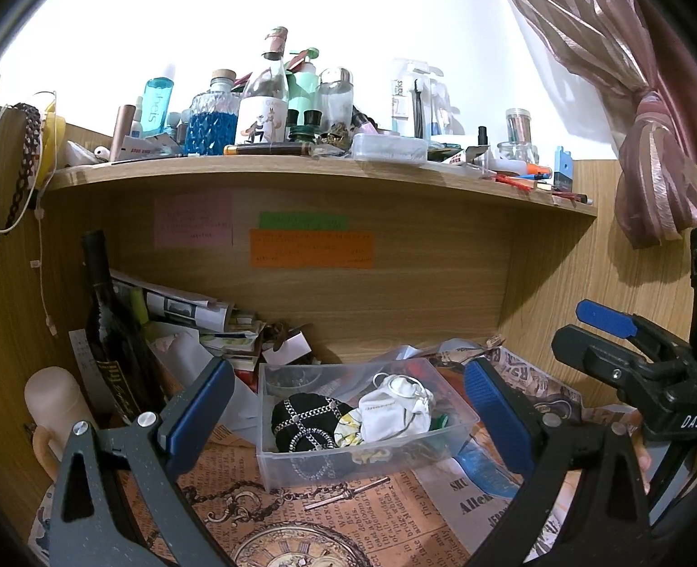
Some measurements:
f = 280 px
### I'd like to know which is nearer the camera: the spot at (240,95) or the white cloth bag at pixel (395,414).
The spot at (240,95).

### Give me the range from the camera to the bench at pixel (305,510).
Approximately 21.8 centimetres.

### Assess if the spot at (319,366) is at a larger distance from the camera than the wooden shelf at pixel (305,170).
Yes.

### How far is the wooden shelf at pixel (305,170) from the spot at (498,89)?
Approximately 53.6 centimetres.

